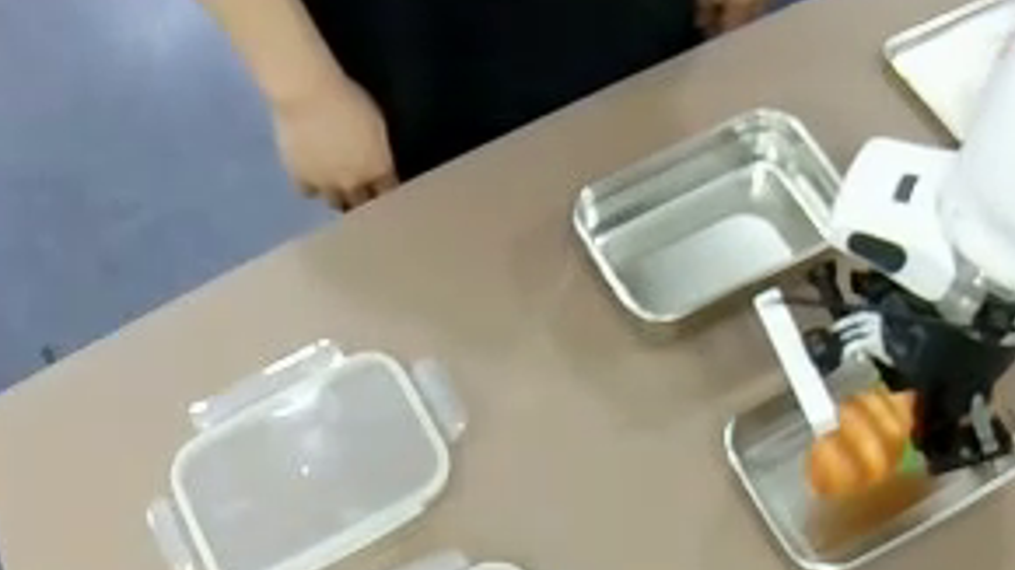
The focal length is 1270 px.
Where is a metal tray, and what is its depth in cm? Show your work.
Location: (715, 215)
Edge pixels: (604, 271), (823, 161)
Size in pixels = √((823 - 604)² + (271 - 161)²) = 245 px
Physical size ≈ 18.3 cm
Distance = focal length · physical size / size in pixels = 1270 · 18.3 / 245 = 94.9 cm
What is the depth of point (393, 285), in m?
0.945
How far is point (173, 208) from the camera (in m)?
2.137
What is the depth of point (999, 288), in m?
0.564
